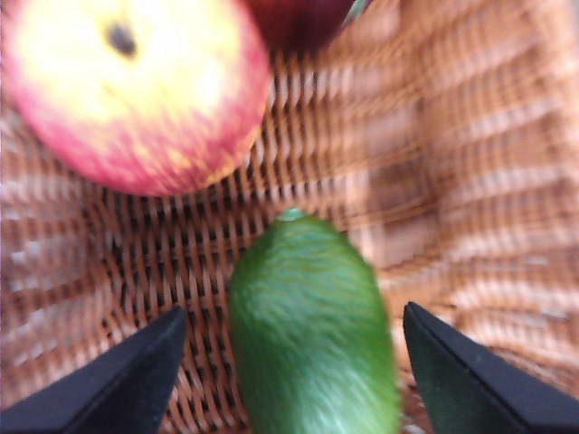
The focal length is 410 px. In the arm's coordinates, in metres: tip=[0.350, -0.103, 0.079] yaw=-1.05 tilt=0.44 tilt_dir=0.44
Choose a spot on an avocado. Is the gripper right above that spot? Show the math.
Avocado: pixel (312, 330)
Going straight down, the gripper lands at: (299, 316)
Error right in the picture ≈ 0.004 m
Error up in the picture ≈ -0.003 m
Picture right, in the arm's axes = (cos(yaw), sin(yaw)) = (cos(-1.05), sin(-1.05)) = (0.498, -0.867)
Picture up, in the arm's axes = (-sin(yaw), cos(yaw)) = (0.867, 0.498)
Move = error right × picture right + error up × picture up = 0.004 × (0.498, -0.867) + (-0.003) × (0.867, 0.498) = (-0.001, -0.005) m
New position = tip + move = (0.350, -0.103) + (-0.001, -0.005) = (0.349, -0.108) m
Length of the move = √((-0.001)² + (-0.005)²) = 0.005 m
Lined up (within 0.02 m)? 0.005 < 0.02, so yes
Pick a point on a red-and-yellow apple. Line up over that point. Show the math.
Red-and-yellow apple: pixel (128, 90)
Going straight down, the gripper lands at: (299, 316)
Error right in the picture ≈ -0.043 m
Error up in the picture ≈ 0.059 m
Picture right, in the arm's axes = (cos(yaw), sin(yaw)) = (cos(-1.05), sin(-1.05)) = (0.498, -0.867)
Picture up, in the arm's axes = (-sin(yaw), cos(yaw)) = (0.867, 0.498)
Move = error right × picture right + error up × picture up = -0.043 × (0.498, -0.867) + 0.059 × (0.867, 0.498) = (0.030, 0.067) m
New position = tip + move = (0.350, -0.103) + (0.030, 0.067) = (0.380, -0.036) m
Length of the move = √(0.030² + 0.067²) = 0.073 m
Lined up before the move (within 0.02 m)? 0.073 ≥ 0.02, so no
